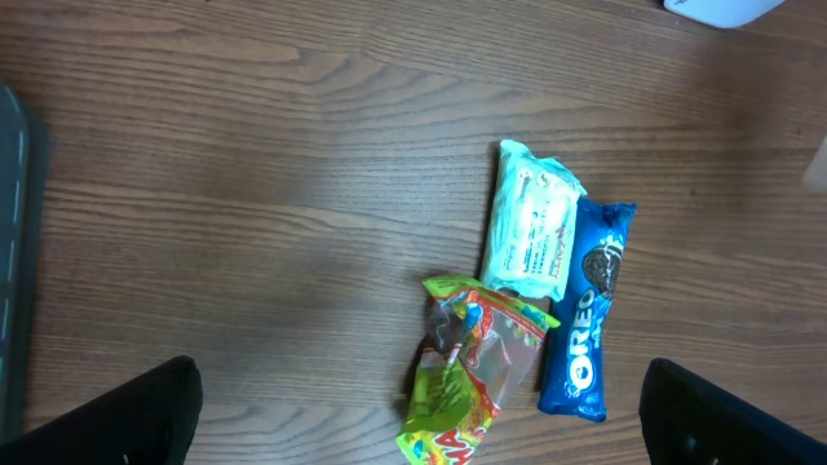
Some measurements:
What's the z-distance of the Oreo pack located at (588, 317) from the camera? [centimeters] 34.9
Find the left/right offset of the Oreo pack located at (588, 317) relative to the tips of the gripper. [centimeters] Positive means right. 14.5
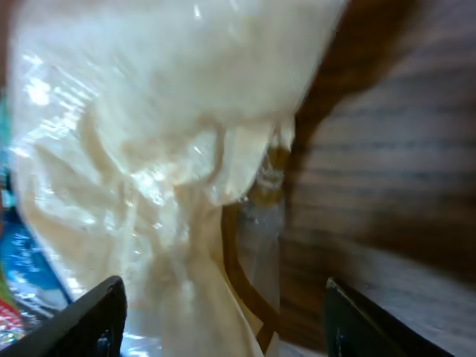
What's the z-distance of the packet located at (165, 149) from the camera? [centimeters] 10.4
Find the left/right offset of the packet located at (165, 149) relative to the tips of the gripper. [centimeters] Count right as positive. -1.8
